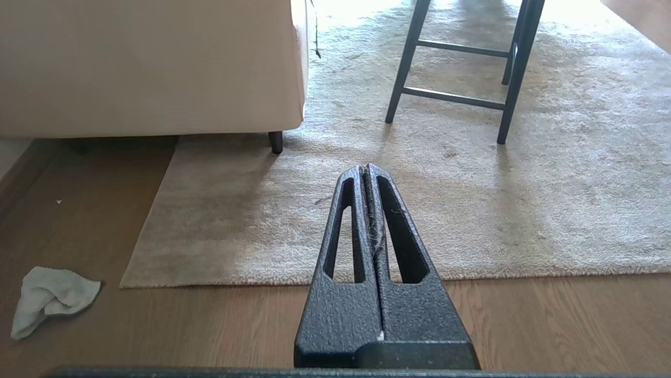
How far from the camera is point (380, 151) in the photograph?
3.545 feet

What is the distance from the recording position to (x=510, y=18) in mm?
1676

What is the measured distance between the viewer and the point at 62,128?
0.913 m

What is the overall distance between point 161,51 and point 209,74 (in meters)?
0.109

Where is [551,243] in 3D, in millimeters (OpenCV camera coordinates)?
(553, 135, 860)

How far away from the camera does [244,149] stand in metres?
1.095

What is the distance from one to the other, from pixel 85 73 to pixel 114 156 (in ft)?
1.217

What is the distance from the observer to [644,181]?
99.5 cm

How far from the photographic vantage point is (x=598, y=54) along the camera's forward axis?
144.5cm

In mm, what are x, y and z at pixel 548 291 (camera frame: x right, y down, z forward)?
(495, 235, 783)

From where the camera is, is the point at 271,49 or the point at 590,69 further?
the point at 590,69

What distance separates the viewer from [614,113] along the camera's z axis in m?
1.195

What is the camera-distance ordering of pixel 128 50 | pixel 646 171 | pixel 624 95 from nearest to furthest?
1. pixel 128 50
2. pixel 646 171
3. pixel 624 95

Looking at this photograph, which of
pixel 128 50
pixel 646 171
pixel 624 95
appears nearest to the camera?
pixel 128 50

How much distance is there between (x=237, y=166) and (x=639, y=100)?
1.465 meters

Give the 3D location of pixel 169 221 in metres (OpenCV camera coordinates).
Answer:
(-0.457, 0.085, 0.920)

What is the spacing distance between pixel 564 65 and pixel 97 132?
5.623 feet

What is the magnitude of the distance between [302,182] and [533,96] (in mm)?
942

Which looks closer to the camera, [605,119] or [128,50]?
[128,50]

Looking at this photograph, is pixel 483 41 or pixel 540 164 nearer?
pixel 540 164

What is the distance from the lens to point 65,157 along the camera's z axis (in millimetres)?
1097

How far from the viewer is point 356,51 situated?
4.877 ft

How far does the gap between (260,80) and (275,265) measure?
1.490 feet
